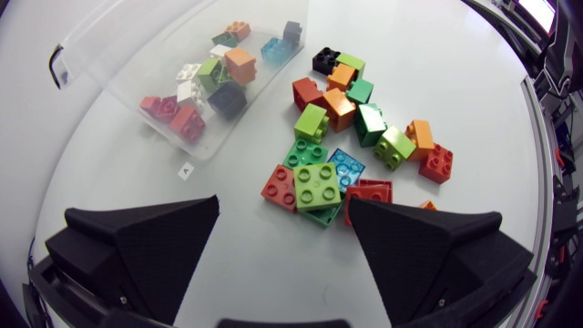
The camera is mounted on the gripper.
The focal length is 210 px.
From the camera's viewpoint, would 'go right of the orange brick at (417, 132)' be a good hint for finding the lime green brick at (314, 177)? no
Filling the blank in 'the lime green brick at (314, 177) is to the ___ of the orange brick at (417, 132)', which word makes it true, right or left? left
